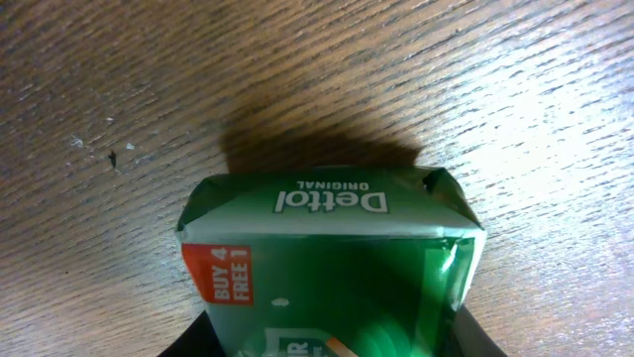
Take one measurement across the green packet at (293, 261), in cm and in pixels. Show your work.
Actual span ≈ 5.1 cm
Edge pixels: (185, 261), (476, 261)
Span in the image = 476 − 185 = 291 px
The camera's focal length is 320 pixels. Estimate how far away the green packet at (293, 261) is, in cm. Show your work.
Distance from the camera = focal length × actual span / span in the image = 320 × 5.1 / 291 = 5.6 cm
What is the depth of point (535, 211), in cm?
8.5
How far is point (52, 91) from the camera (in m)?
0.07
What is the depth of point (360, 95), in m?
0.07
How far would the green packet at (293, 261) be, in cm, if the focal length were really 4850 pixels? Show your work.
Distance from the camera = focal length × actual span / span in the image = 4850 × 5.1 / 291 = 85.0 cm
